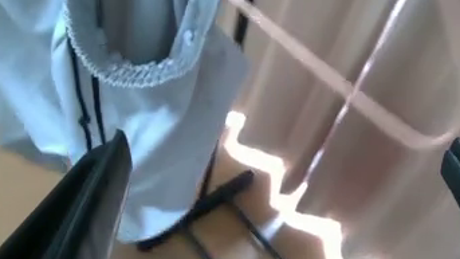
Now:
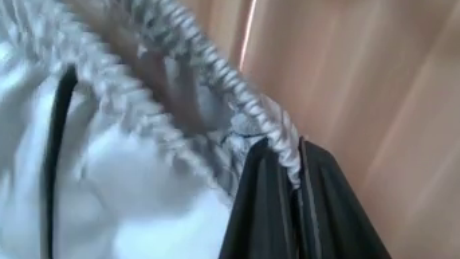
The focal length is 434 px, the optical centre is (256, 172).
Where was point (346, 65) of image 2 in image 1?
out of view
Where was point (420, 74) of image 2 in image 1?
out of view
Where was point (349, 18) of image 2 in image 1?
out of view
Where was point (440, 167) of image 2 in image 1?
out of view
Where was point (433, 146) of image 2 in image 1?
out of view
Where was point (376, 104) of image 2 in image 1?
out of view
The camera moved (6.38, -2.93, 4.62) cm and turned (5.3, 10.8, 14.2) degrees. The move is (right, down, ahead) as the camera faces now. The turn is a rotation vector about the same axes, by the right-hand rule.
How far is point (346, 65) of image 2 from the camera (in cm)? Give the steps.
Match in image 1: out of view, so can't triangulate
Depth by eye ≈ 65.3 cm
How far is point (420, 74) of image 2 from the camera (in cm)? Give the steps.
Match in image 1: out of view, so can't triangulate
Depth by eye ≈ 60.7 cm
